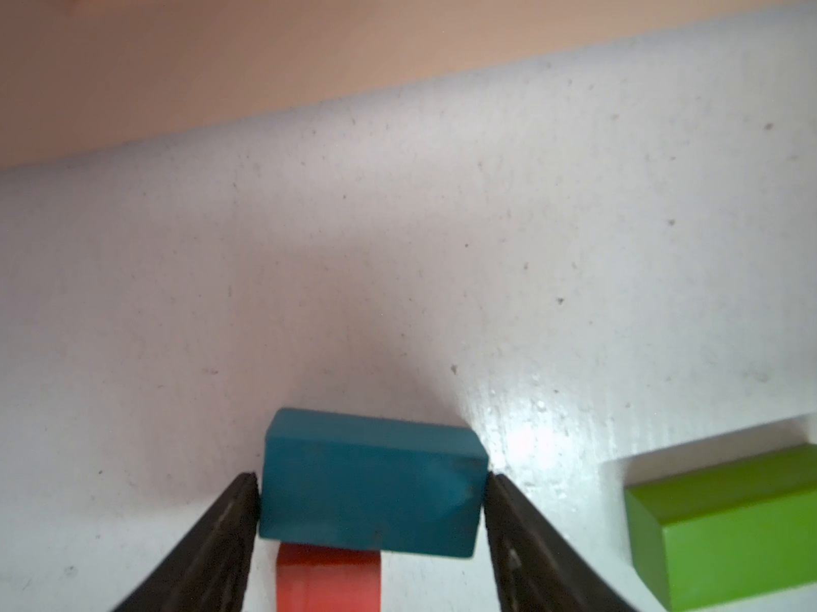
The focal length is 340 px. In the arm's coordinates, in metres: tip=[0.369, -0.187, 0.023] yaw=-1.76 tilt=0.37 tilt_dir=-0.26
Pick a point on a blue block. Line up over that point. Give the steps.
Blue block: pixel (368, 483)
Spot straight below the gripper: (368, 494)
Offset right in the image ≈ 0.001 m
Offset up in the image ≈ 0.007 m
Image right, in the arm's axes = (cos(yaw), sin(yaw)) = (cos(-1.76), sin(-1.76)) = (-0.188, -0.982)
Image up, in the arm's axes = (-sin(yaw), cos(yaw)) = (0.982, -0.188)
Move = offset right * image right + offset up * image up = 0.001 * (-0.188, -0.982) + 0.007 * (0.982, -0.188) = (0.007, -0.002) m
Goal = tip + move = (0.369, -0.187) + (0.007, -0.002) = (0.376, -0.189) m
Distance to move = sqrt(0.007^2 + (-0.002)^2) = 0.007 m
Lined up to begin with (within 0.02 m)? 0.007 < 0.02, so yes
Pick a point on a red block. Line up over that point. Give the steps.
Red block: pixel (327, 579)
Spot straight below the gripper: (368, 494)
Offset right in the image ≈ -0.010 m
Offset up in the image ≈ -0.020 m
Image right, in the arm's axes = (cos(yaw), sin(yaw)) = (cos(-1.76), sin(-1.76)) = (-0.188, -0.982)
Image up, in the arm's axes = (-sin(yaw), cos(yaw)) = (0.982, -0.188)
Move = offset right * image right + offset up * image up = -0.010 * (-0.188, -0.982) + (-0.020) * (0.982, -0.188) = (-0.018, 0.014) m
Goal = tip + move = (0.369, -0.187) + (-0.018, 0.014) = (0.351, -0.173) m
Distance to move = sqrt((-0.018)^2 + 0.014^2) = 0.023 m
Lined up to begin with (within 0.02 m)? 0.023 >= 0.02, so no
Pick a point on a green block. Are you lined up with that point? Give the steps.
Green block: pixel (746, 528)
Spot straight below the gripper: (368, 494)
Offset right in the image ≈ 0.102 m
Offset up in the image ≈ -0.007 m
Image right, in the arm's axes = (cos(yaw), sin(yaw)) = (cos(-1.76), sin(-1.76)) = (-0.188, -0.982)
Image up, in the arm's axes = (-sin(yaw), cos(yaw)) = (0.982, -0.188)
Move = offset right * image right + offset up * image up = 0.102 * (-0.188, -0.982) + (-0.007) * (0.982, -0.188) = (-0.026, -0.099) m
Goal = tip + move = (0.369, -0.187) + (-0.026, -0.099) = (0.343, -0.286) m
Distance to move = sqrt((-0.026)^2 + (-0.099)^2) = 0.102 m
Lined up (within 0.02 m)? 0.102 >= 0.02, so no
